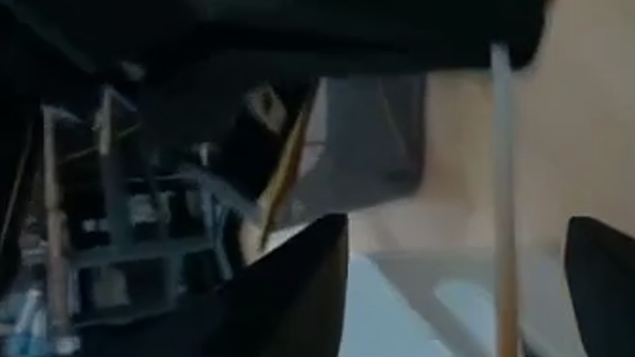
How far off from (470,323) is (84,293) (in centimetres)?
396.6

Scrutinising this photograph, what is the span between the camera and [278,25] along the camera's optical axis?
106 millimetres

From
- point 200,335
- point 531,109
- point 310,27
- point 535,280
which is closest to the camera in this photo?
point 200,335

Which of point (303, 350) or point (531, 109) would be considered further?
point (531, 109)

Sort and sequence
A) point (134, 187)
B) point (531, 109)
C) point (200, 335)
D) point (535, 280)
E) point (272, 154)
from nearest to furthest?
point (200, 335), point (272, 154), point (535, 280), point (531, 109), point (134, 187)

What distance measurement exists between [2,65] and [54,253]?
12.669 ft

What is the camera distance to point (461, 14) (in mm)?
93

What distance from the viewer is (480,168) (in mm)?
278

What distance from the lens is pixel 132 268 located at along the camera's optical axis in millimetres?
3914

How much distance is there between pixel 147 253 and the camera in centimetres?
377.8

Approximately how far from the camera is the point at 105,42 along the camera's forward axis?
0.350 ft

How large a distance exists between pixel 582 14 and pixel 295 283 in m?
0.182

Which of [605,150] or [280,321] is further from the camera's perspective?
[605,150]

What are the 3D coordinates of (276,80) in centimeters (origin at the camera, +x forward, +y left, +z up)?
(12.3, 0.8, 1.9)

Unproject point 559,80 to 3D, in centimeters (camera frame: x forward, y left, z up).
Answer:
(22.6, -9.4, 3.8)

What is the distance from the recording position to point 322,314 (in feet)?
0.280

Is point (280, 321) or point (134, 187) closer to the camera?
point (280, 321)

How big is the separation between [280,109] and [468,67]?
0.104m

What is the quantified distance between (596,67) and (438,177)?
0.116 m

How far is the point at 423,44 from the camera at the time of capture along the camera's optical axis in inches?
3.86

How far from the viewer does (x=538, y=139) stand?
240mm

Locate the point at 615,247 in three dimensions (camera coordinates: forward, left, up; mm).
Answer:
(84, -43, -10)
